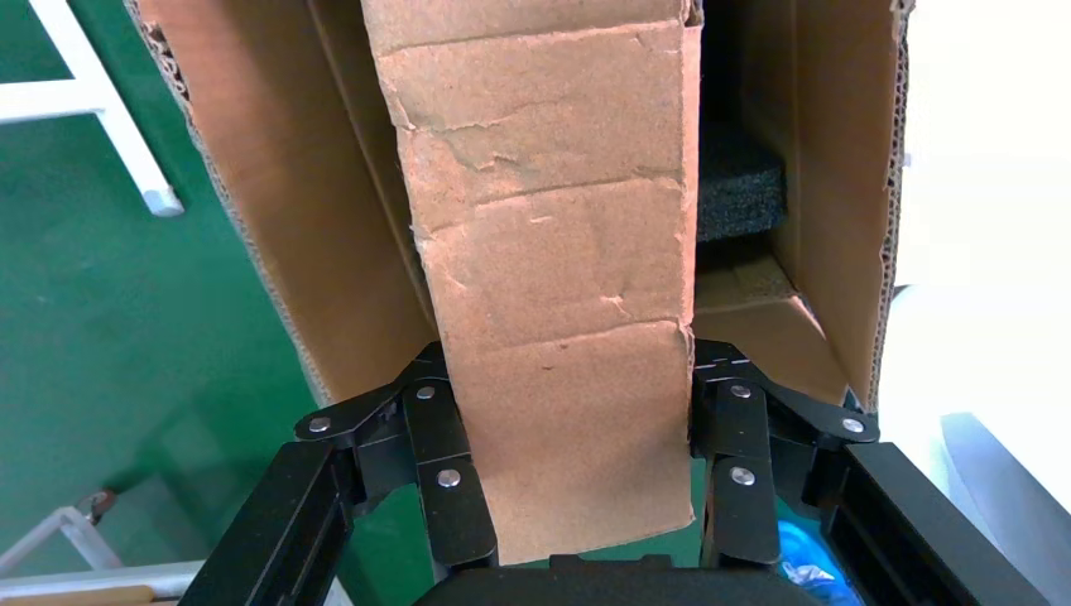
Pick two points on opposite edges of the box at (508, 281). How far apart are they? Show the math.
Actual span ≈ 27.9 cm
Edges: (263, 281), (891, 281)
Span in the image = 891 - 263 = 628 px
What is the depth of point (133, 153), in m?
1.10
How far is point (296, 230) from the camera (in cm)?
28.5
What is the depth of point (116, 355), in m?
1.41
